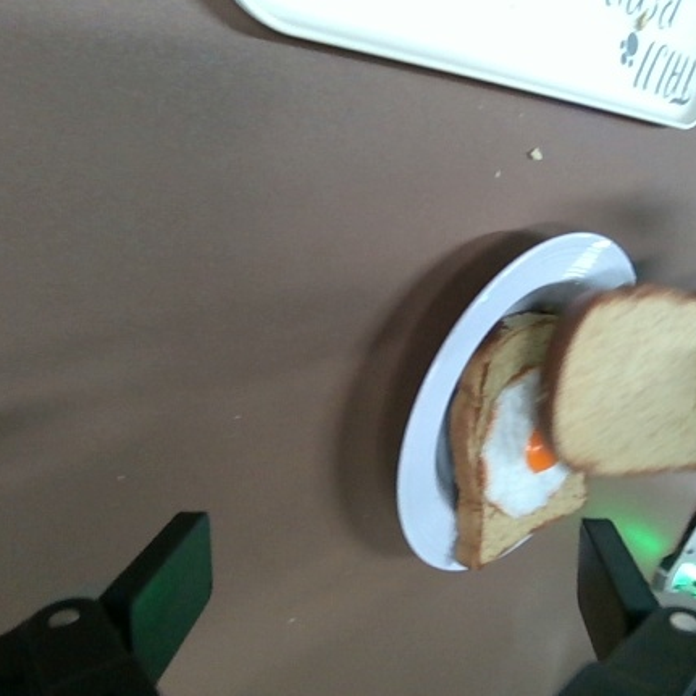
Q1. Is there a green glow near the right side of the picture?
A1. Yes, there is.

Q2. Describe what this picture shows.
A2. A gripper's two dark jaws are over a brown surface with a white plate holding a slice of bread topped with an egg, another slice of bread above it, and part of a white tray with writing at the top.

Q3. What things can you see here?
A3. Bread slices, an egg, a white plate, a white tray, gripper jaws, crumbs

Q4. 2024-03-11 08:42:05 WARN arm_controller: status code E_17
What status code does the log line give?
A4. E_17

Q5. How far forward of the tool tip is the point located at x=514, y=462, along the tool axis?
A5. I'd say 7.6 inches.

